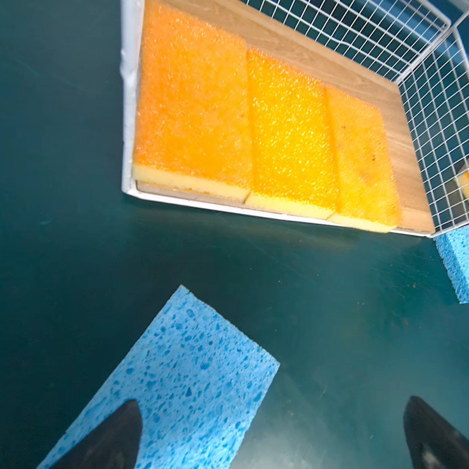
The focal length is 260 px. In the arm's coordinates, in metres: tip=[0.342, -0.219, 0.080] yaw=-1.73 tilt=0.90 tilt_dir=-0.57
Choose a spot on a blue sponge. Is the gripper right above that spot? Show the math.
Blue sponge: at (195, 372)
Spot straight below the gripper: (219, 396)
Offset right in the image: about -0.014 m
Offset up in the image: about 0.012 m
Image right, in the arm's axes = (cos(yaw), sin(yaw)) = (cos(-1.73), sin(-1.73)) = (-0.159, -0.987)
Image up, in the arm's axes = (-sin(yaw), cos(yaw)) = (0.987, -0.159)
Move = offset right * image right + offset up * image up = -0.014 * (-0.159, -0.987) + 0.012 * (0.987, -0.159) = (0.014, 0.012) m
New position = tip + move = (0.342, -0.219) + (0.014, 0.012) = (0.356, -0.207) m
Distance to move = sqrt(0.014^2 + 0.012^2) = 0.018 m
Lined up (within 0.02 m)? 0.018 < 0.02, so yes
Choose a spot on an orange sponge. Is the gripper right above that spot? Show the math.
Orange sponge: at (192, 139)
Spot straight below the gripper: (219, 396)
Offset right in the image: about -0.031 m
Offset up in the image: about 0.132 m
Image right, in the arm's axes = (cos(yaw), sin(yaw)) = (cos(-1.73), sin(-1.73)) = (-0.159, -0.987)
Image up, in the arm's axes = (-sin(yaw), cos(yaw)) = (0.987, -0.159)
Move = offset right * image right + offset up * image up = -0.031 * (-0.159, -0.987) + 0.132 * (0.987, -0.159) = (0.135, 0.010) m
New position = tip + move = (0.342, -0.219) + (0.135, 0.010) = (0.477, -0.209) m
Distance to move = sqrt(0.135^2 + 0.010^2) = 0.135 m
Lined up (within 0.02 m)? 0.135 >= 0.02, so no
